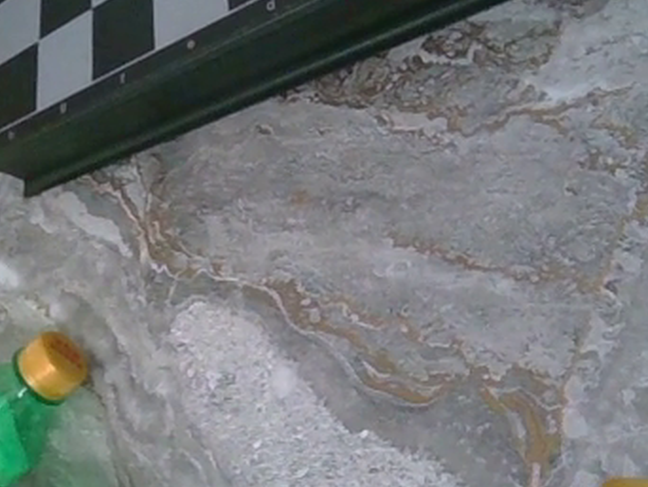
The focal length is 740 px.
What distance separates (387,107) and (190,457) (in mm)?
163

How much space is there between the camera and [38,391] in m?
0.319

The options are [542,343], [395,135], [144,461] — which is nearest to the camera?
[542,343]

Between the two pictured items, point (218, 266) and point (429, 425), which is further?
point (218, 266)

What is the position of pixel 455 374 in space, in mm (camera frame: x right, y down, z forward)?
(43, 44, 256)

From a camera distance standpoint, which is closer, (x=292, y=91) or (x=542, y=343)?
(x=542, y=343)

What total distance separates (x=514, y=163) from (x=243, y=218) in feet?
0.375

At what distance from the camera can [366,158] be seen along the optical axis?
0.958 feet

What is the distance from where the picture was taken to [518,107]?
0.869 feet

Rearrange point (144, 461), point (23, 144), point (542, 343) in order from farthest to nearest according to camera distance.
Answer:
point (23, 144), point (144, 461), point (542, 343)

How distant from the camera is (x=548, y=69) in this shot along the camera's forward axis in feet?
0.861

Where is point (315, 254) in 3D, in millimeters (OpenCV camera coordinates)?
(-4, 4, 294)

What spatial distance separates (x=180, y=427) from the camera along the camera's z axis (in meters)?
0.310

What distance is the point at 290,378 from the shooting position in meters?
0.288

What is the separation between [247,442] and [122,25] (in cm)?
19.0

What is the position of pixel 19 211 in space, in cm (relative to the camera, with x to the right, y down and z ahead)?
(-17.3, -1.8, 40.3)

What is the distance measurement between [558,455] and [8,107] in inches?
11.59

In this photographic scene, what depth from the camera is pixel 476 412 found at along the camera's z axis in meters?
0.250

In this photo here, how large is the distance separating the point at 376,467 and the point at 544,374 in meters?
0.066

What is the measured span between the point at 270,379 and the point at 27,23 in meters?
0.227

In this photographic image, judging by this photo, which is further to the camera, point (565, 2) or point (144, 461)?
point (144, 461)

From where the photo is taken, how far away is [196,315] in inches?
12.57

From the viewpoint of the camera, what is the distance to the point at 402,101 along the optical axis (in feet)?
0.950
